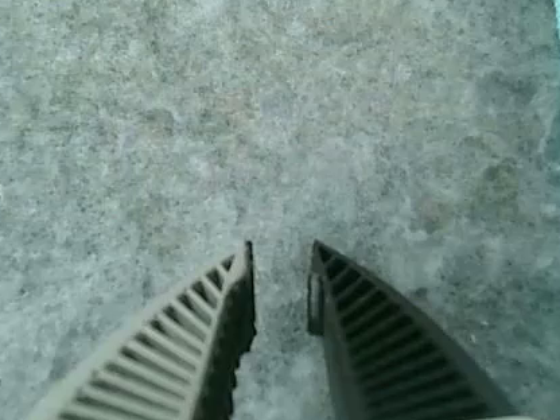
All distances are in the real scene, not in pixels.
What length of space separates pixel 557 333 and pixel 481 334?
18 mm

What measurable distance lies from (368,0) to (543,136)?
0.059m

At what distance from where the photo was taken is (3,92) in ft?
0.538

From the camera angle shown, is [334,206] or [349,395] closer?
[349,395]

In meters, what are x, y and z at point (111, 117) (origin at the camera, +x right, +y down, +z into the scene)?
(-0.044, -0.024, 0.160)

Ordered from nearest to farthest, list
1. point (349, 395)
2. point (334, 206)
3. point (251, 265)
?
point (349, 395) → point (251, 265) → point (334, 206)

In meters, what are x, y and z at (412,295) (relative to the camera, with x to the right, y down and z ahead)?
(0.032, 0.021, 0.147)

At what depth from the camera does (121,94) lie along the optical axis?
0.161m

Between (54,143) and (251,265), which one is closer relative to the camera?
(251,265)

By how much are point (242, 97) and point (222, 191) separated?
0.084ft

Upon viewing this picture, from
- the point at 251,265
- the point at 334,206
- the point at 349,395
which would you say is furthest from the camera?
the point at 334,206

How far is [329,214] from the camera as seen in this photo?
5.97 inches

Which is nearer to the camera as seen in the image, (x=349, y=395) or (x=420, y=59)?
(x=349, y=395)

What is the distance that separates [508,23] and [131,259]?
0.381 feet

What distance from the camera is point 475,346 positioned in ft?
0.469

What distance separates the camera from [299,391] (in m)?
0.144

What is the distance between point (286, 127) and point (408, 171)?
0.110 feet

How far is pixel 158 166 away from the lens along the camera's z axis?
15.7cm

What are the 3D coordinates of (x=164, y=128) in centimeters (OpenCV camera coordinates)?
(-3.0, -2.1, 15.9)

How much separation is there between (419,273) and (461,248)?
0.012 metres

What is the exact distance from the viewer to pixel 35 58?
16.5 cm

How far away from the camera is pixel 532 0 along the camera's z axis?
16.0 cm

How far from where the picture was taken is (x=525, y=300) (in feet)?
0.471
